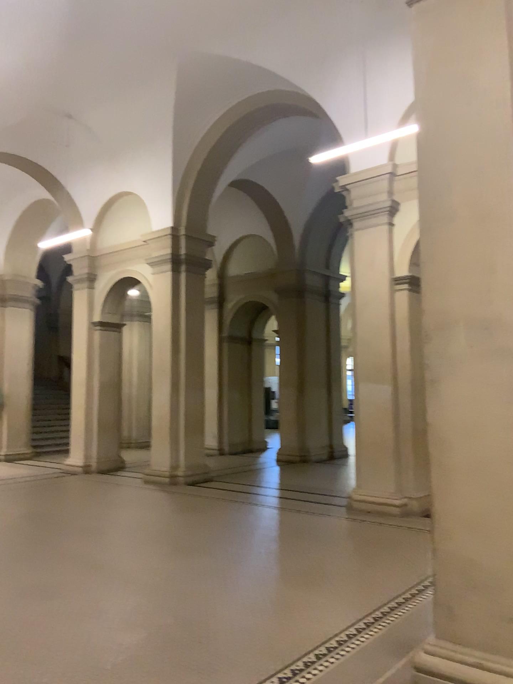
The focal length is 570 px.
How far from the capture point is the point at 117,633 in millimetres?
3799

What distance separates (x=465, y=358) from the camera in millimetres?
3078

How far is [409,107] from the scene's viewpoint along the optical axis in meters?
3.38

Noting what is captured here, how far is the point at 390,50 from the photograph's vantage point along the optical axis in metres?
3.46

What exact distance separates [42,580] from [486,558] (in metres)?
3.63

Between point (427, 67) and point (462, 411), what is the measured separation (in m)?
2.00

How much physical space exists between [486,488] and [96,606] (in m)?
2.98

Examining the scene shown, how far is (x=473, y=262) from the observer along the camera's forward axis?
3080 millimetres

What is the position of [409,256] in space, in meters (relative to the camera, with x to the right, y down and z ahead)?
(0.90, -0.46, 3.33)

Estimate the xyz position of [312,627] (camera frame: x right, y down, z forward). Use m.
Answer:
(0.39, 1.99, 3.85)

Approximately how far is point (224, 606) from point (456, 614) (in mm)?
1860

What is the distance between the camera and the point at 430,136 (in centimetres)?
328

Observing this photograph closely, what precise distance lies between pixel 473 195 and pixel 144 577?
12.8 feet

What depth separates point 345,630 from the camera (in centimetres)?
380

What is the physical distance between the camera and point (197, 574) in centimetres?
488

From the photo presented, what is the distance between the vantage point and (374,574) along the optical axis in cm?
483

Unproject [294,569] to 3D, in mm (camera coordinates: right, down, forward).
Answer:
(338, 2057, 4988)
